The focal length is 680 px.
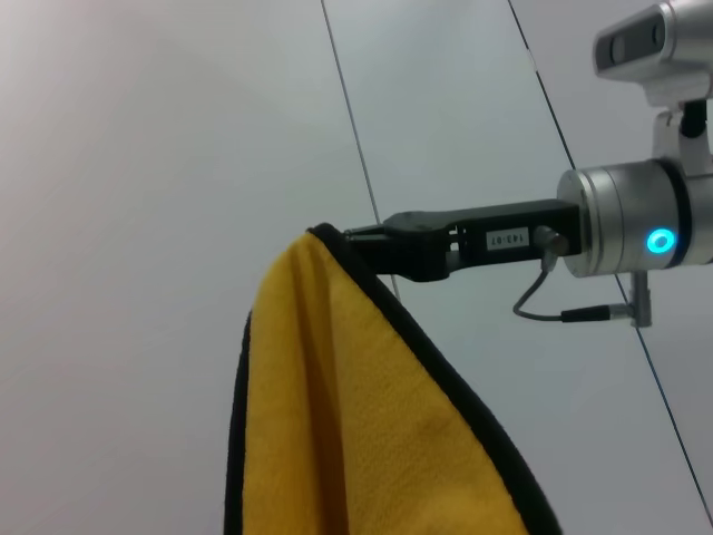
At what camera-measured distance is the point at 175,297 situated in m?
0.537

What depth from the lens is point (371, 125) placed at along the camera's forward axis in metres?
0.736

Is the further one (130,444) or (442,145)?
(442,145)

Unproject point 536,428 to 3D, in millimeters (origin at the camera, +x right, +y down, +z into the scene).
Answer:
(191, 161, 696)

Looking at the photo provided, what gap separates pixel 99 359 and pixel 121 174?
0.532ft

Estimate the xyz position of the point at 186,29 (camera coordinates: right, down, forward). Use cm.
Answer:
(-16.0, -23.8, 67.5)

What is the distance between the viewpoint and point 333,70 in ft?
2.441

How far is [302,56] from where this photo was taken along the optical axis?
0.730 meters

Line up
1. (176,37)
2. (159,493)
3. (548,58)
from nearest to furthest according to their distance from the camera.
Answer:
(159,493)
(176,37)
(548,58)

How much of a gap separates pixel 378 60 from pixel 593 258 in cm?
54.4

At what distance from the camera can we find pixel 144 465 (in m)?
0.479

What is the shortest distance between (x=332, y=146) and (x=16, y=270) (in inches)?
12.76

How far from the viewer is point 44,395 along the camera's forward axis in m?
0.464

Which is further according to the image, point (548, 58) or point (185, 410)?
point (548, 58)

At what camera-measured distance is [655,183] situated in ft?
1.009

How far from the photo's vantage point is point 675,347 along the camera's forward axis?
822mm

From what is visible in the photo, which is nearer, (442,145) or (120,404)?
(120,404)

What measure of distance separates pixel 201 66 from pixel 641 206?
1.571 feet

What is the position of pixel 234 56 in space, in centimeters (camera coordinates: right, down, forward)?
(-11.5, -21.6, 68.6)

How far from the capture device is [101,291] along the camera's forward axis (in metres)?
0.511

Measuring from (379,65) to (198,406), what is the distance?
462 millimetres

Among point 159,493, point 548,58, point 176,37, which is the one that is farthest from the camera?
point 548,58

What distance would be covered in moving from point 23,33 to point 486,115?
0.517 m
